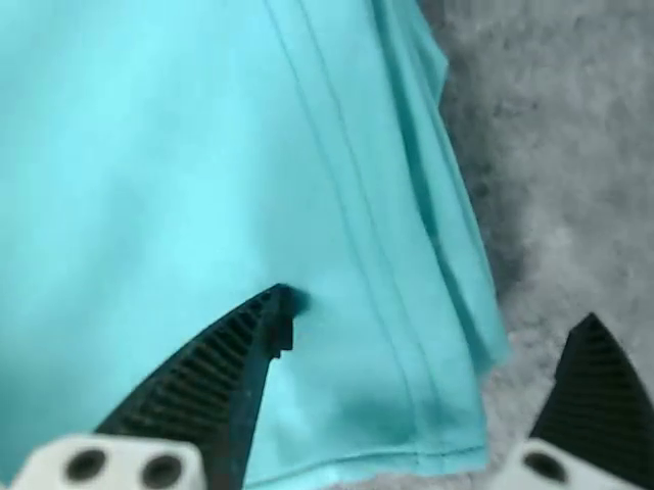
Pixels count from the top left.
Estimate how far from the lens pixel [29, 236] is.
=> Approximately 13.7 cm.
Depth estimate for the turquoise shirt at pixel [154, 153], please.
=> Looks like 12.3 cm.
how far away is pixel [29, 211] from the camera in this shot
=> 13.3 cm.
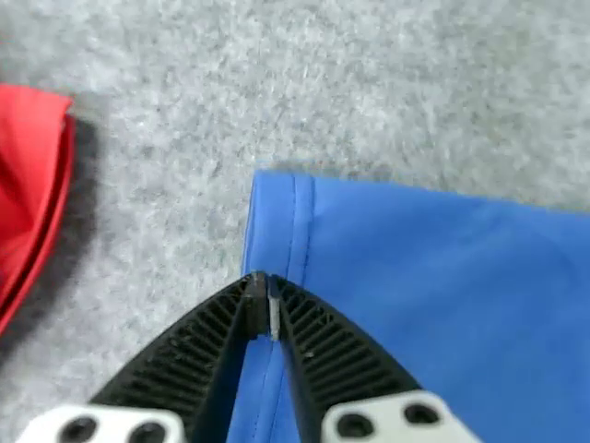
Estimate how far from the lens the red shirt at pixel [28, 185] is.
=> Approximately 12.9 cm.
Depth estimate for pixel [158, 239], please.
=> Looks like 14.3 cm.
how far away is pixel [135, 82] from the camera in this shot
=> 13.8 cm.
